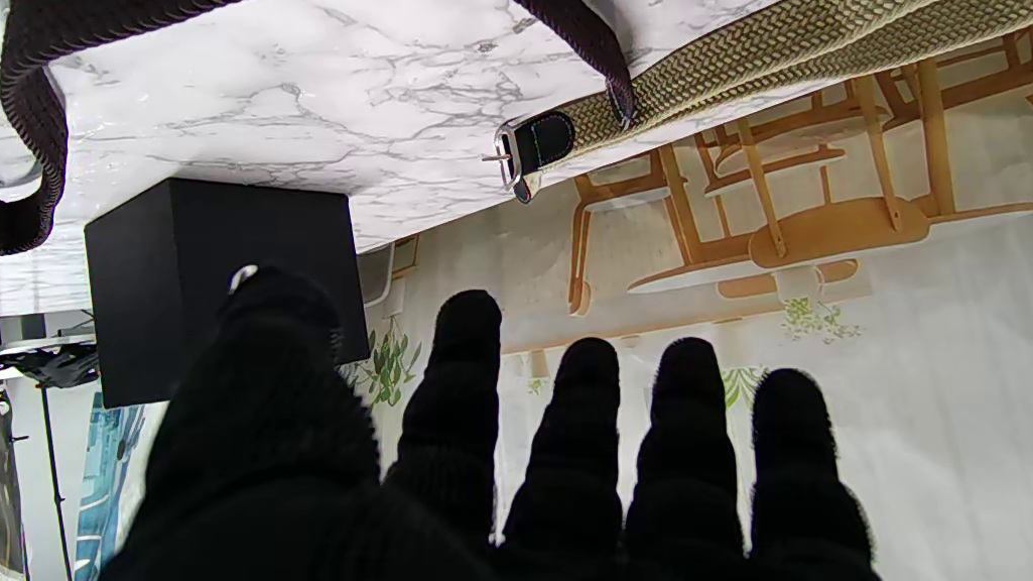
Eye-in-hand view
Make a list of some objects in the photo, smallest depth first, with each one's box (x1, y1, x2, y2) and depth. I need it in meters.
black box: [85, 179, 369, 408], 0.371 m
green potted plant: [780, 298, 863, 344], 0.608 m
wooden chair: [629, 78, 927, 293], 0.608 m
wooden chair: [701, 90, 865, 195], 0.637 m
wooden chair: [693, 132, 847, 199], 0.673 m
wooden chair: [567, 150, 670, 316], 0.726 m
green potted plant: [351, 315, 421, 410], 0.943 m

